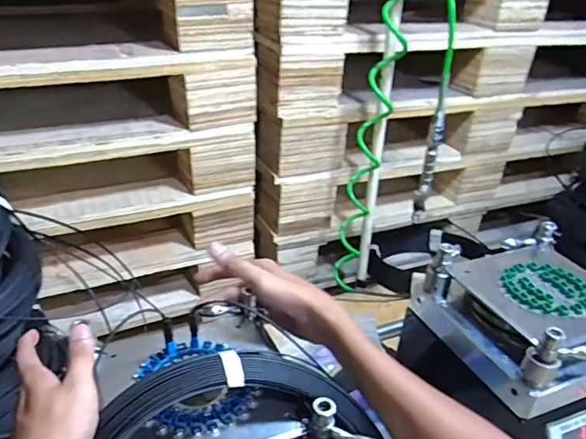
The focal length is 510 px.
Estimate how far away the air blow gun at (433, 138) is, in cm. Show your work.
Edges: (448, 74), (416, 219)
Physical size ~ 24.6 cm
Apparent size = sqrt((448 - 416)**2 + (219 - 74)**2) = 148 px
Distance from the camera = focal length * physical size / apparent size = 510 * 24.6 / 148 = 84.8 cm
